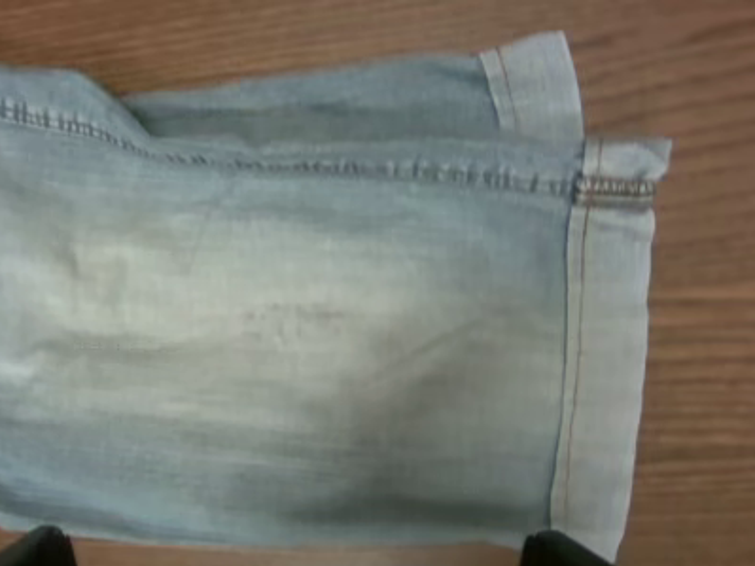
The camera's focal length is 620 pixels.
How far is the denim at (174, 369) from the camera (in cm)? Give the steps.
True size ≈ 23.7 cm
Edges: (169, 542), (183, 92)
Apparent size = √((183 − 169)² + (542 − 92)²) = 450 px
Depth = focal length × true size ÷ apparent size = 620 × 23.7 ÷ 450 = 32.7 cm
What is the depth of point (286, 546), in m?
0.319
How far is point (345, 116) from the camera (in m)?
0.298
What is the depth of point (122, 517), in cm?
32.9
